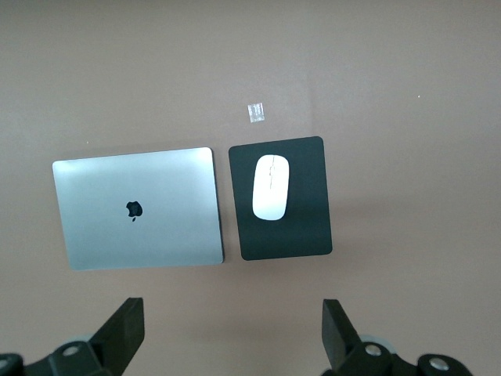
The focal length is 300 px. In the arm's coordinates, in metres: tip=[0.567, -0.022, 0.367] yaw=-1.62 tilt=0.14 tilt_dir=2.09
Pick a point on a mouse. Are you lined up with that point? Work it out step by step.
Mouse: at (270, 189)
Where the gripper would land: (271, 194)
Gap right in the picture ≈ -0.001 m
Gap up in the picture ≈ 0.008 m
Picture right, in the arm's axes = (cos(yaw), sin(yaw)) = (cos(-1.62), sin(-1.62)) = (-0.049, -0.999)
Picture up, in the arm's axes = (-sin(yaw), cos(yaw)) = (0.999, -0.049)
Move = gap right · picture right + gap up · picture up = -0.001 · (-0.049, -0.999) + 0.008 · (0.999, -0.049) = (0.008, 0.001) m
Goal = tip + move = (0.567, -0.022) + (0.008, 0.001) = (0.575, -0.021) m
Length of the move = √(0.008² + 0.001²) = 0.008 m
Lined up (within 0.02 m)? 0.008 < 0.02, so yes
